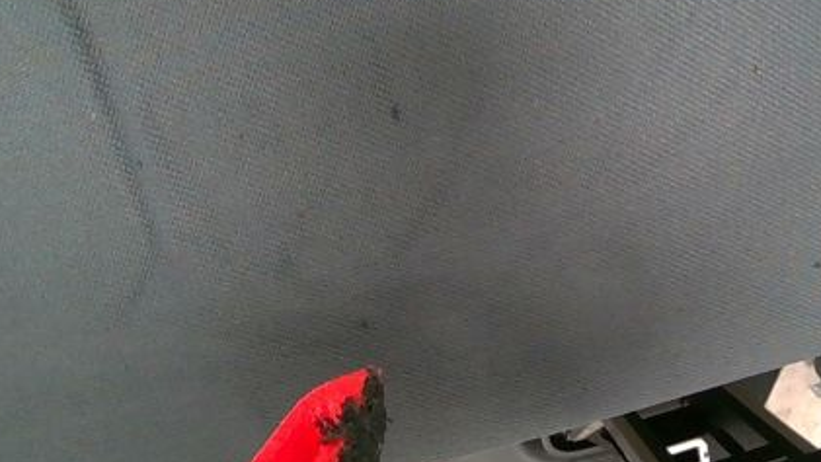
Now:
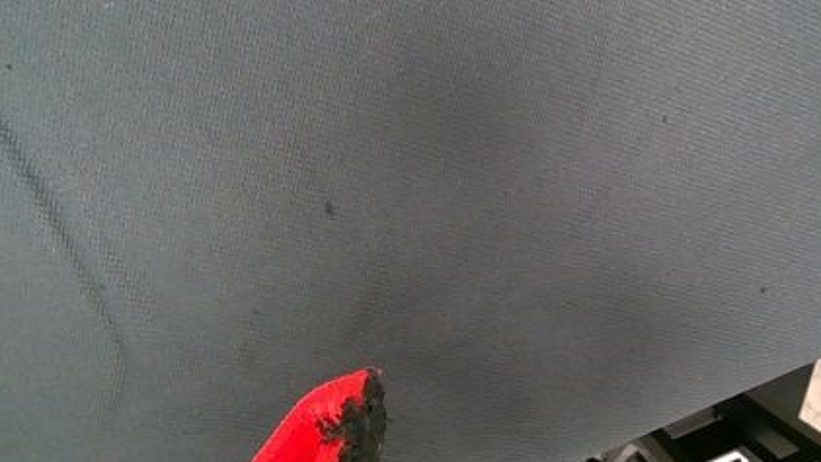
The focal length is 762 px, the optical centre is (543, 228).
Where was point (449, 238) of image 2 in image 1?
[515, 164]
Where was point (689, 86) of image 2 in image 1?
[786, 38]
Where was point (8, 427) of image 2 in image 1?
[16, 305]
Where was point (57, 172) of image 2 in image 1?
[109, 28]
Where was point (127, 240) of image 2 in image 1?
[174, 116]
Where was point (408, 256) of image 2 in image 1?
[469, 177]
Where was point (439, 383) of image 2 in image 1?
[479, 317]
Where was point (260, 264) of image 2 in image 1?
[313, 163]
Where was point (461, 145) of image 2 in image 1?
[544, 64]
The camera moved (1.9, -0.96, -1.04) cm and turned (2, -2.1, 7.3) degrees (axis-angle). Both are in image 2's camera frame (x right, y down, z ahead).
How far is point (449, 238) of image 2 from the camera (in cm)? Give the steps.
Same point in image 1: (515, 164)
Lens distortion: small
Without the rotation = (515, 164) rotated by (-2, 2.1, -7.3) degrees = (537, 193)
Shift in x = 537 - 449 = 88 px
Pixels from centre = 537 - 543 = -6 px
Depth = (focal length × move right - pixels from centre × move ahead) / shift = (762 × 1.9 - (-6) × (-1.04)) / 88 = (1447.8 - 6.24) / 88 = 1441.56 / 88 = 16.4 cm
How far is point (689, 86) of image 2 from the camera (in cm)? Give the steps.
Same point in image 1: (786, 38)
Lens distortion: small
Without the rotation = (786, 38) rotated by (-2, 2.1, -7.3) degrees = (790, 33)
Shift in x = 790 - 689 = 101 px
Pixels from centre = 790 - 543 = 247 px
Depth = (focal length × move right - pixels from centre × move ahead) / shift = (762 × 1.9 - 247 × (-1.04)) / 101 = (1447.8 - (-256.88)) / 101 = 1704.68 / 101 = 16.9 cm
